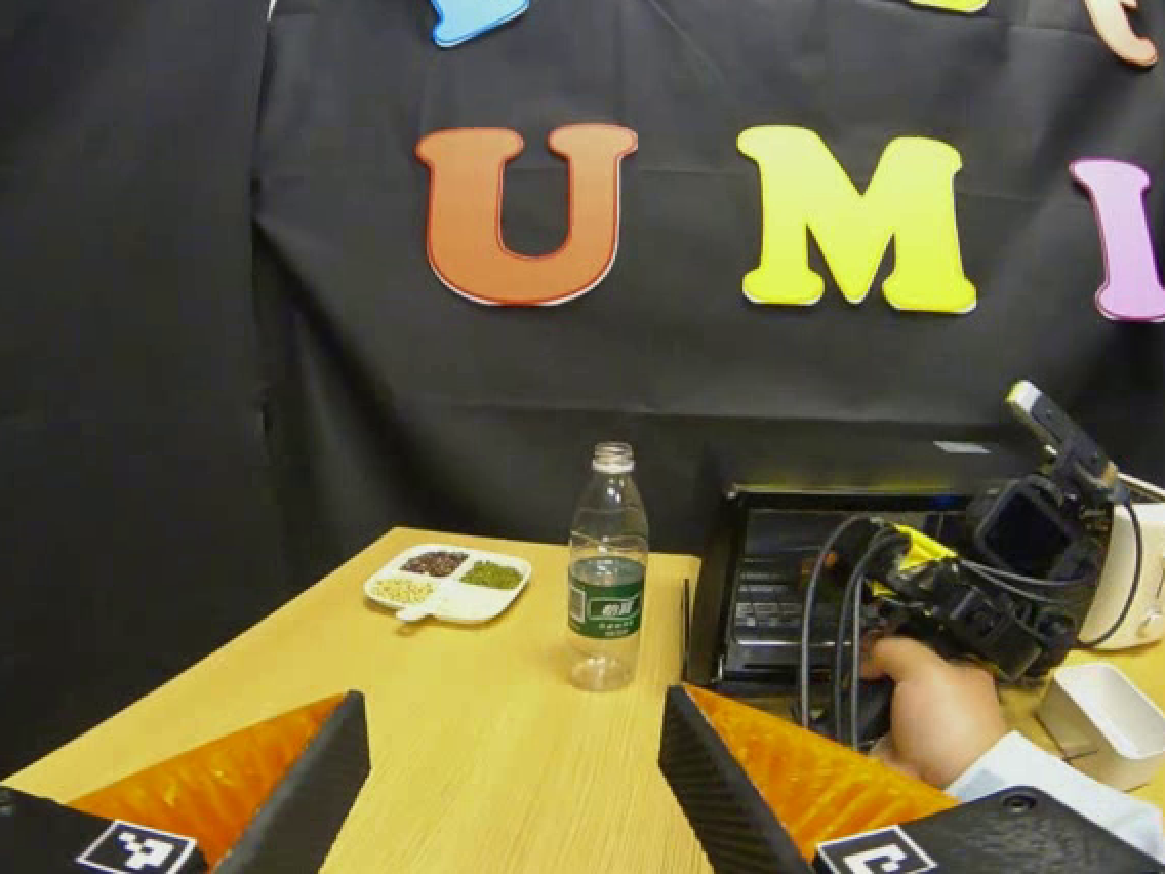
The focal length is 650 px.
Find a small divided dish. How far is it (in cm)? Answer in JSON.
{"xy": [425, 587], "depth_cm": 64.3}
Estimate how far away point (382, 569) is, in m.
0.665
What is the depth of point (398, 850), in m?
0.290
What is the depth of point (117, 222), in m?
0.645
